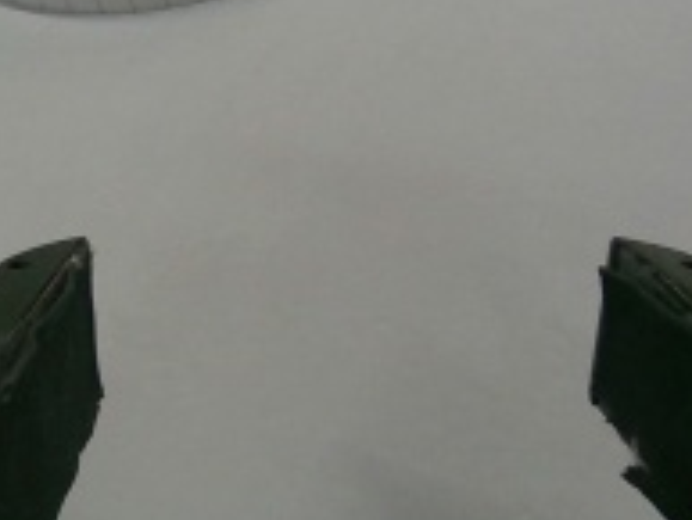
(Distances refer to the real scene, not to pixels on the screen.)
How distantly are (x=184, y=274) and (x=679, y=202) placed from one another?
11.2cm

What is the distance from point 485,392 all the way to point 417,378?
0.01 metres

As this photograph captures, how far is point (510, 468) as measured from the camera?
0.15 meters

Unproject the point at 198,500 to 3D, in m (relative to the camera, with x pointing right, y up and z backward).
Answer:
(-0.027, -0.045, -0.143)

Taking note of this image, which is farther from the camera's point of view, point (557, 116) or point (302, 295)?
point (557, 116)

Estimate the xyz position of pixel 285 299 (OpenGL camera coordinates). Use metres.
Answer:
(-0.013, -0.008, -0.168)

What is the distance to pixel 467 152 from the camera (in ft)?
0.63

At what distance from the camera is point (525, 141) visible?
19.2cm

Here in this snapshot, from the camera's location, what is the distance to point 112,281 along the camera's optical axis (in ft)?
0.56

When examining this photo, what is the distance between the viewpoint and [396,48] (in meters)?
0.21

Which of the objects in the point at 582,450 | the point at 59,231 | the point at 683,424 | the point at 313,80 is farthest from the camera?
the point at 313,80

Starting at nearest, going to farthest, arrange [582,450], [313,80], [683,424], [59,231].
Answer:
[683,424] → [582,450] → [59,231] → [313,80]

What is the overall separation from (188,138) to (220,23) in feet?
0.15

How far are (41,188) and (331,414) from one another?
0.09m

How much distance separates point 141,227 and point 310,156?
0.146ft

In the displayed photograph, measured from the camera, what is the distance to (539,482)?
145 millimetres

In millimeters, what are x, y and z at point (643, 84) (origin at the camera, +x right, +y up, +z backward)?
(75, 44, -203)

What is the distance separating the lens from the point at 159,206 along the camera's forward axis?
7.21 inches

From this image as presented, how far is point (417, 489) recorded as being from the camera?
5.68 inches

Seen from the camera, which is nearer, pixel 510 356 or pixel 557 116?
pixel 510 356

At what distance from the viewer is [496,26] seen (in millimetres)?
217

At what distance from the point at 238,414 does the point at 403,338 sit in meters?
0.04

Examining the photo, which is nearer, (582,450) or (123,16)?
(582,450)
